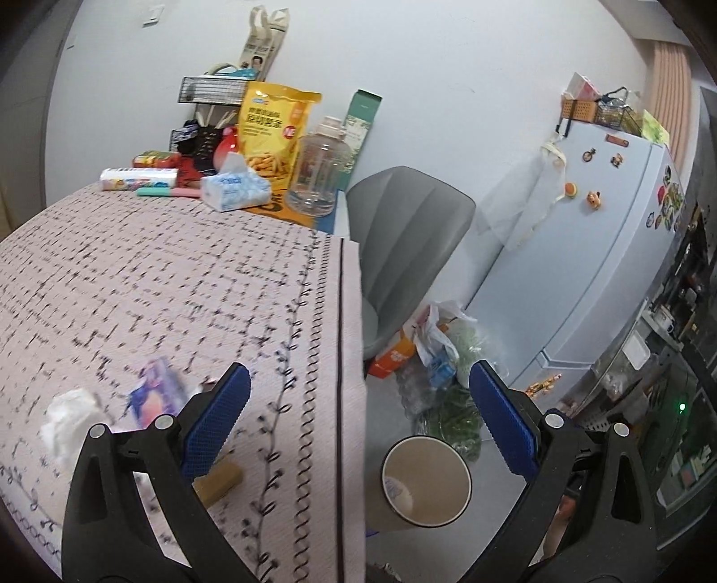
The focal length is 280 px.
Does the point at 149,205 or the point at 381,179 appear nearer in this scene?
the point at 149,205

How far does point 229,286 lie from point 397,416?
1023mm

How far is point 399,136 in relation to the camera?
0.87 metres

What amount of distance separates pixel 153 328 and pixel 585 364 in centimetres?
136.0

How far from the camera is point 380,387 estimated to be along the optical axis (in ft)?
3.98

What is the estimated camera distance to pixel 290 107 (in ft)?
1.87

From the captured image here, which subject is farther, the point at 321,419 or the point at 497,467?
the point at 497,467

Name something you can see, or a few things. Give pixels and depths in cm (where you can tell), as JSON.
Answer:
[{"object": "fridge", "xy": [606, 251]}, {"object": "purple wrapper", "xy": [154, 398], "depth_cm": 14.2}, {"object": "table", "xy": [178, 291], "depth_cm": 28.1}, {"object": "crumpled white tissue", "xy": [66, 419]}, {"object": "beige waste bin", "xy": [426, 481], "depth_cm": 61.5}]

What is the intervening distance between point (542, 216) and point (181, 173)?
115.3 cm

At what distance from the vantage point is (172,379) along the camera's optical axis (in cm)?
15.8

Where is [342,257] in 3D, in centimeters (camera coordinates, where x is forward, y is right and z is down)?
(49.6, -2.8, -5.4)

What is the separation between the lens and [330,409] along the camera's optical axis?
0.785 feet

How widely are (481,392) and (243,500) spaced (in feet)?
0.58

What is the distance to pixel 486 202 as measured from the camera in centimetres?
99.2

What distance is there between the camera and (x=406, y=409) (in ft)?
3.73

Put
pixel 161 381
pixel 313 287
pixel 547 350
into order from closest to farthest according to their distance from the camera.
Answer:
pixel 161 381, pixel 313 287, pixel 547 350

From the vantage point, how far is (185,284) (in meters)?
0.29

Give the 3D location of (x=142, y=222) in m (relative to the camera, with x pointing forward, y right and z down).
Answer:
(0.360, -0.373, -0.113)
